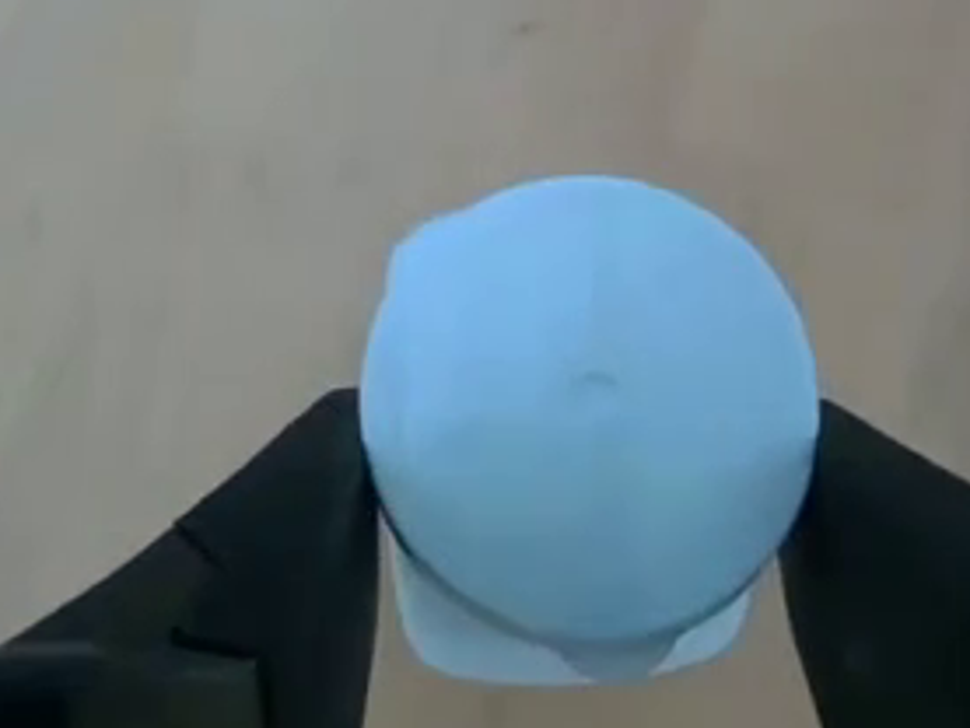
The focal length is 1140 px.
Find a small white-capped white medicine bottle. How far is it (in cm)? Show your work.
Pixel: (586, 418)
Edges: (590, 176), (590, 684)
Size in the image = 684 − 176 = 508 px
Actual size ≈ 4.3 cm
Depth = focal length × actual size ÷ size in the image = 1140 × 4.3 ÷ 508 = 9.6 cm
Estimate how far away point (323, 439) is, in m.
0.095
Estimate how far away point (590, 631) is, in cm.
8.9
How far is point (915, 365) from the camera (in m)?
0.214
